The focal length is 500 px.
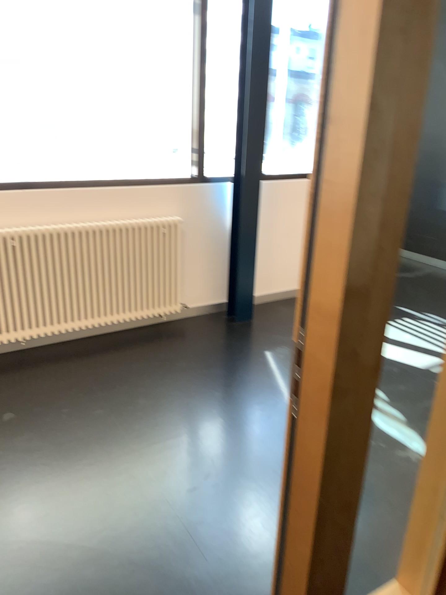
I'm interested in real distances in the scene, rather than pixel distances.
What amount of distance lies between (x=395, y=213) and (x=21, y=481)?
200 cm

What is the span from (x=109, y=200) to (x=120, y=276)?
1.78ft

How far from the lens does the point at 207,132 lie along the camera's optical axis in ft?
11.8

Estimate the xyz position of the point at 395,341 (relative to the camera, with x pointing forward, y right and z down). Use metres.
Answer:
(1.55, 0.54, 0.16)

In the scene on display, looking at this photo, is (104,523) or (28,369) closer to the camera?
(104,523)

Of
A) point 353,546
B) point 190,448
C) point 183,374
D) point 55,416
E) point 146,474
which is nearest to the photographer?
point 353,546

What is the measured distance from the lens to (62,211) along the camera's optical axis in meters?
3.29

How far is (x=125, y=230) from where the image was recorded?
347 centimetres

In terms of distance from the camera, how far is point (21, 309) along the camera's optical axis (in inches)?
128

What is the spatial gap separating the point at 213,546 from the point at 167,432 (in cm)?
74

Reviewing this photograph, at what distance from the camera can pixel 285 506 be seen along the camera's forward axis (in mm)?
1176

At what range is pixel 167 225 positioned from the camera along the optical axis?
360 centimetres

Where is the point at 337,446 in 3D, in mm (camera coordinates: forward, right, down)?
(1047, 243, 328)

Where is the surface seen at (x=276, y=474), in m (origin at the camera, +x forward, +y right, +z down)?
(2.27, 0.25, 0.84)

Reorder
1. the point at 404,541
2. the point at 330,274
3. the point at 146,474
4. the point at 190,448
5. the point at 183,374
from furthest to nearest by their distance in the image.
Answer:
the point at 183,374 > the point at 190,448 > the point at 146,474 > the point at 404,541 > the point at 330,274

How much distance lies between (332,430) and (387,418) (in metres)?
0.64

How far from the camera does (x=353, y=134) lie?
0.83 metres

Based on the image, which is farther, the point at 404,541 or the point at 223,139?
the point at 223,139

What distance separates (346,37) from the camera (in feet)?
2.68

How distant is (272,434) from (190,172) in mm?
1999

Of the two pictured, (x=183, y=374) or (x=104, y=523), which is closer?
(x=104, y=523)

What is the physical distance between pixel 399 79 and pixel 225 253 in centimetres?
316

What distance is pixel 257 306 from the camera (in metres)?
4.34
